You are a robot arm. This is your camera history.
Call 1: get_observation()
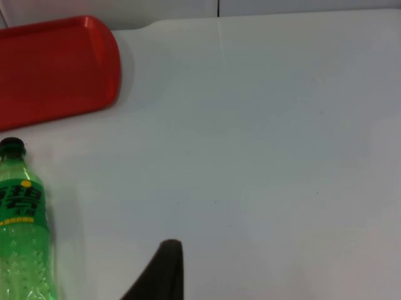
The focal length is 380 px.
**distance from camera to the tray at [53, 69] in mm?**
I'd say 633 mm.

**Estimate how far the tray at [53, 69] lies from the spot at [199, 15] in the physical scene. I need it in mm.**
Straight line: 290 mm.

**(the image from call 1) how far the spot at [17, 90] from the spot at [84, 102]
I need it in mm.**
Around 113 mm, point to point.

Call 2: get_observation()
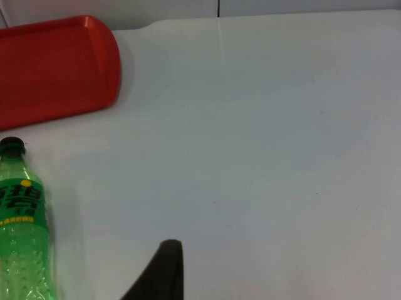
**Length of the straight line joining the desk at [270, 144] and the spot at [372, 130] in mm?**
~147 mm

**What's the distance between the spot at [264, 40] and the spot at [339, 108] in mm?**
203 mm or so.

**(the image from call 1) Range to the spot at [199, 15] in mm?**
The depth is 735 mm.

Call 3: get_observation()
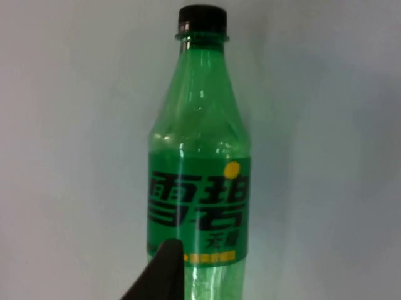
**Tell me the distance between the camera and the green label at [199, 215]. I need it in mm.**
Looks like 206 mm.

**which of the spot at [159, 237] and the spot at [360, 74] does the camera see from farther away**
The spot at [360, 74] is deeper.

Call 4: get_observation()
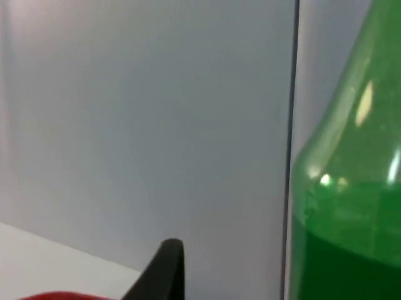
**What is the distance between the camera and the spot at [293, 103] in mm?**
259 mm or so.

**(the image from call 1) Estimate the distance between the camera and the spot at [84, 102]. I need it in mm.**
580 mm or so.

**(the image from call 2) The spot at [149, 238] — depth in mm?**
Estimated at 436 mm.

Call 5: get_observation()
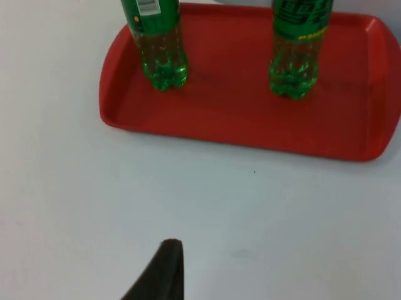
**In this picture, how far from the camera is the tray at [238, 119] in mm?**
I'd estimate 487 mm.

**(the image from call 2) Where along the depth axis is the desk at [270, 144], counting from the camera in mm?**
Estimated at 527 mm.

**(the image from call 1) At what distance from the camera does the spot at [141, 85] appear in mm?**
609 mm.

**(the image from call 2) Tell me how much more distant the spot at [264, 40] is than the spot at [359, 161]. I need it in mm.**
182 mm farther.

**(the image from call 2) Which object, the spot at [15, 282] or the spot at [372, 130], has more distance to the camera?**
The spot at [372, 130] is the more distant one.

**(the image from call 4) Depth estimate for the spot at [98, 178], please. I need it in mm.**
378 mm from the camera.

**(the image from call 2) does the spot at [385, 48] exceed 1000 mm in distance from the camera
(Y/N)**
N.

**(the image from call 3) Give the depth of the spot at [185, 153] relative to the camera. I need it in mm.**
It's 207 mm away.

